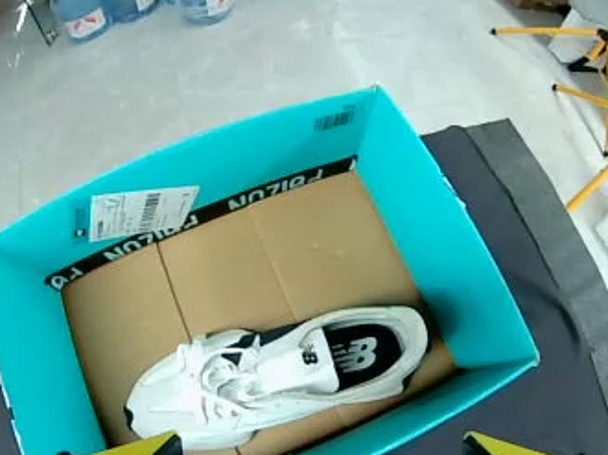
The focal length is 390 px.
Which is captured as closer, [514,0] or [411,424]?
[411,424]

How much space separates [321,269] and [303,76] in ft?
4.597

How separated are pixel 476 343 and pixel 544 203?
0.965ft

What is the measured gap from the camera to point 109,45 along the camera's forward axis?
174.0cm

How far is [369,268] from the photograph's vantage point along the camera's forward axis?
0.427m

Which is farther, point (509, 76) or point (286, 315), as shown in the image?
point (509, 76)

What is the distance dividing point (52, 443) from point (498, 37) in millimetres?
2526

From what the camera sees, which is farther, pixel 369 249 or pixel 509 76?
pixel 509 76

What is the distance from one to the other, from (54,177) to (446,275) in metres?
1.603

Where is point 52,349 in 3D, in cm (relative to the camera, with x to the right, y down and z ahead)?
(-26.1, 11.1, 32.2)

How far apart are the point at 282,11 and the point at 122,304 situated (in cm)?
191.6

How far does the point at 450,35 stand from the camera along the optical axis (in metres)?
1.853

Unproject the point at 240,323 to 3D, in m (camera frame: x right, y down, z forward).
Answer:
(-0.068, 0.100, 0.399)

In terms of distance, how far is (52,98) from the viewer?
62.41 inches

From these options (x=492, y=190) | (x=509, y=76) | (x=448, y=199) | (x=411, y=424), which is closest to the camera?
(x=411, y=424)

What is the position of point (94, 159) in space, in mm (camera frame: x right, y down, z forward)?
(-856, -314, 1423)

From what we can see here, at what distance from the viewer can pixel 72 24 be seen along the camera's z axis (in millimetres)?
1635

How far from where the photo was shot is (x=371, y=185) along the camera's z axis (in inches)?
17.54

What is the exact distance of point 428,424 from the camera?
0.225m

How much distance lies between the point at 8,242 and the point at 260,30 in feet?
5.874

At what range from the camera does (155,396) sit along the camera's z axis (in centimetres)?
30.5

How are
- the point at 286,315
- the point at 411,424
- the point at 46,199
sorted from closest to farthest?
the point at 411,424 → the point at 286,315 → the point at 46,199

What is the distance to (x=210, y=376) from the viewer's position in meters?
0.299
